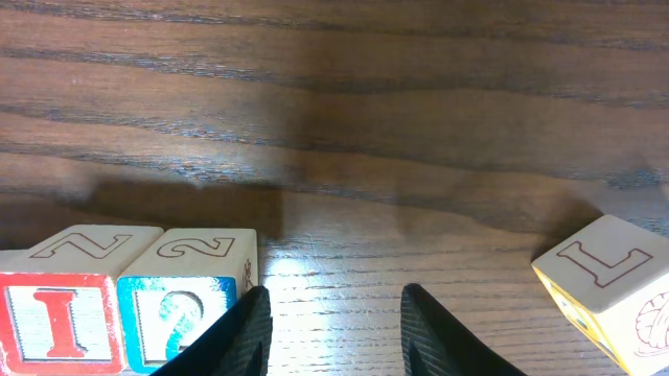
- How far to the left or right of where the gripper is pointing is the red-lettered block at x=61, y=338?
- For the red-lettered block at x=61, y=338: 69mm left.
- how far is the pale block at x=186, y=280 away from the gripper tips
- The fingertips are 39mm from the pale block at x=186, y=280.
